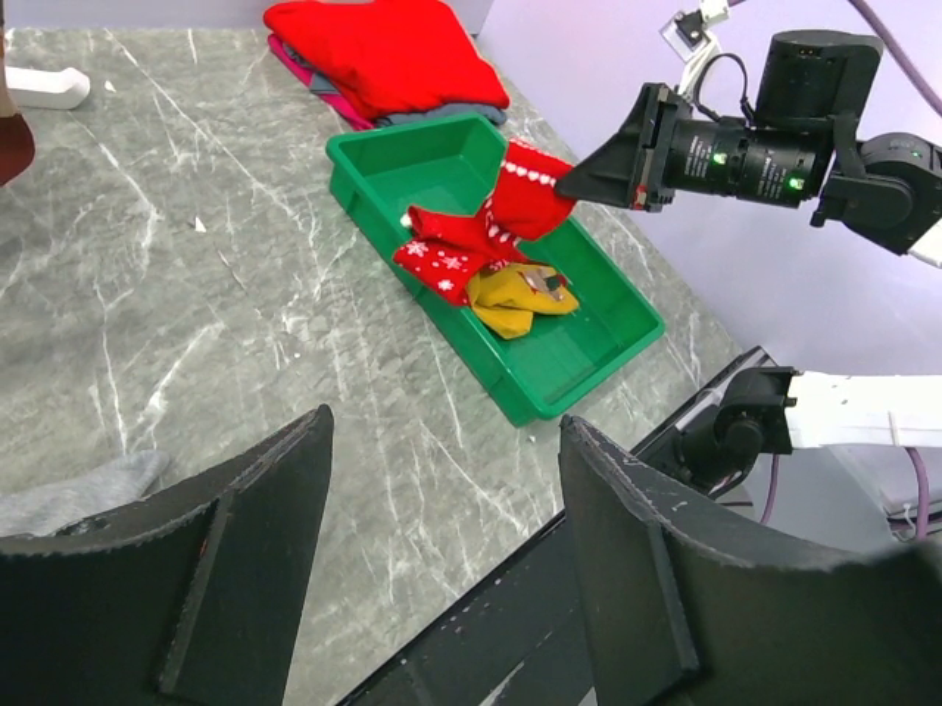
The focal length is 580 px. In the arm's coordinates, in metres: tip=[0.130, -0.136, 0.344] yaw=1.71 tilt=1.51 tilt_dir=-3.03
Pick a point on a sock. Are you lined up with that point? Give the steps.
Sock: at (37, 511)
Where the gripper would land if lowered straight down: (256, 633)
Error right in the image ≈ -0.148 m
Error up in the image ≈ 0.049 m
Image right, in the arm's axes = (cos(yaw), sin(yaw)) = (cos(1.71), sin(1.71)) = (-0.139, 0.990)
Image up, in the arm's axes = (-sin(yaw), cos(yaw)) = (-0.990, -0.139)
Move = error right × image right + error up × image up = -0.148 × (-0.139, 0.990) + 0.049 × (-0.990, -0.139) = (-0.028, -0.153) m
Goal = tip + move = (0.130, -0.136) + (-0.028, -0.153) = (0.102, -0.289) m
Length of the move = √((-0.028)² + (-0.153)²) = 0.156 m
Lined up (within 0.02 m)? 0.156 ≥ 0.02, so no
